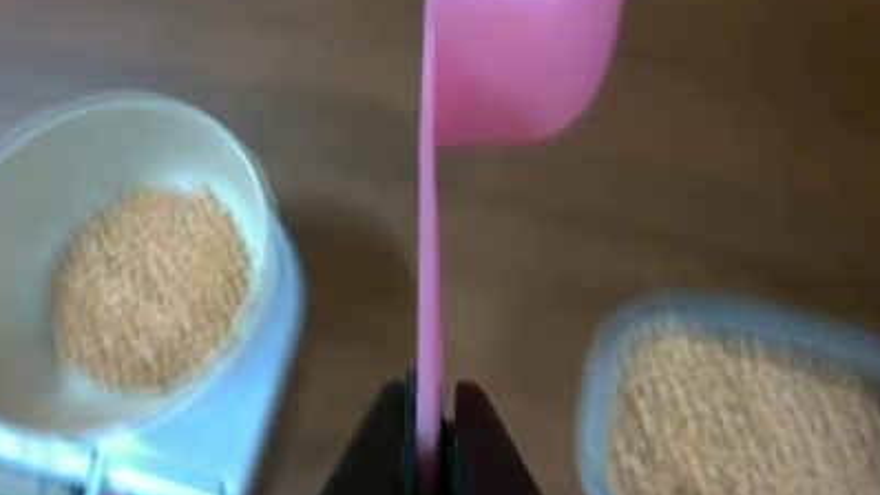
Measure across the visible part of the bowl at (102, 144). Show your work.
Real size ≈ 16.6 cm
Edges: (97, 96), (97, 434)
Apparent size = 434 − 96 = 338 px
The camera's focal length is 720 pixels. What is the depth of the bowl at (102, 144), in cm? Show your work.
Distance = focal length × real size ÷ apparent size = 720 × 16.6 ÷ 338 = 35.4 cm
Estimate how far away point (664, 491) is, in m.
0.319
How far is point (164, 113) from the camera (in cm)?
36.8
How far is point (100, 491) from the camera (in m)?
0.371
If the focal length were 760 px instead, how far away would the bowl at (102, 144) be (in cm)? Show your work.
Distance = focal length × real size ÷ apparent size = 760 × 16.6 ÷ 338 = 37.3 cm
